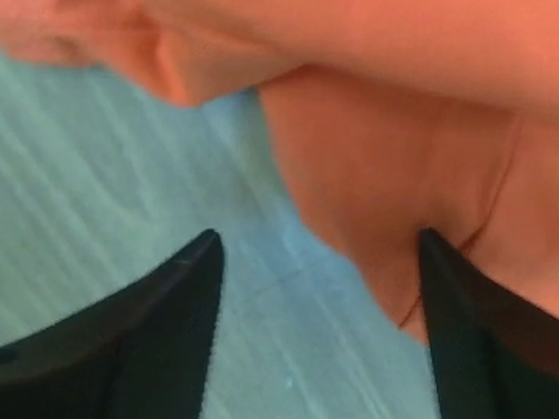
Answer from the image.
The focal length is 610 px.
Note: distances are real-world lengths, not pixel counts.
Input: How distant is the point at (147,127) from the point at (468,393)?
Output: 4.3 inches
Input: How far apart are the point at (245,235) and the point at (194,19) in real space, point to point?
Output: 2.9 inches
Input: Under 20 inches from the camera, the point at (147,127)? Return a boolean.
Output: true
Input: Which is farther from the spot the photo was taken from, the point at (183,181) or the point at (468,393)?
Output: the point at (183,181)
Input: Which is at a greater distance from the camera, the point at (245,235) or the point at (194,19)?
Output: the point at (245,235)
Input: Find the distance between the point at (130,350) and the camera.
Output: 3.4 inches
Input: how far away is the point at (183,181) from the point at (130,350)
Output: 3.4 inches
